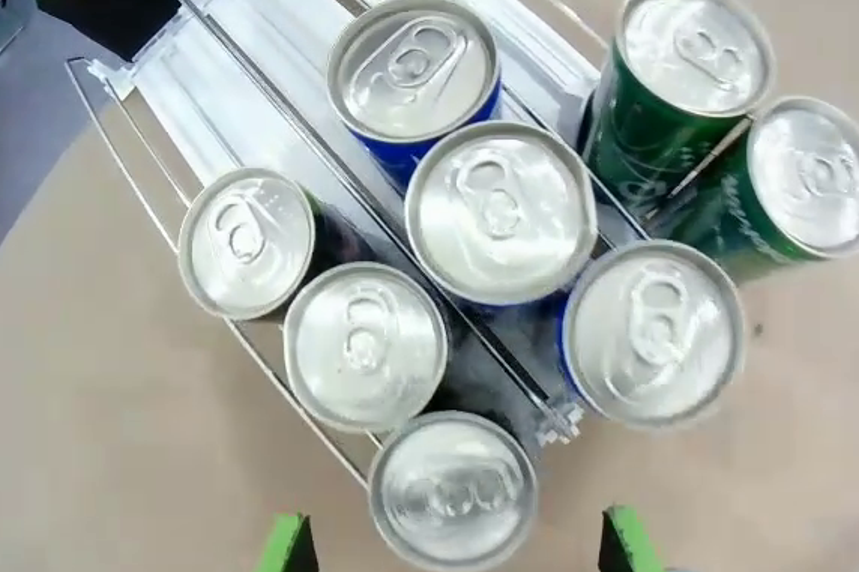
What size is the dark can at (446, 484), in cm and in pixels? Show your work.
True span ≈ 5.2 cm
Edges: (402, 427), (504, 560)
Span in pixels = √((504 - 402)² + (560 - 427)²) = 168 px
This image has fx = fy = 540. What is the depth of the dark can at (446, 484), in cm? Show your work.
Distance from the camera = focal length · true span / span in pixels = 540 · 5.2 / 168 = 16.7 cm
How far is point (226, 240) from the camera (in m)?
0.167
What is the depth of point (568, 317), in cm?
13.9
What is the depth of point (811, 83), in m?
0.260
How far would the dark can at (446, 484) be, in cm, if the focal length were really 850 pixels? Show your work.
Distance from the camera = focal length · true span / span in pixels = 850 · 5.2 / 168 = 26.3 cm
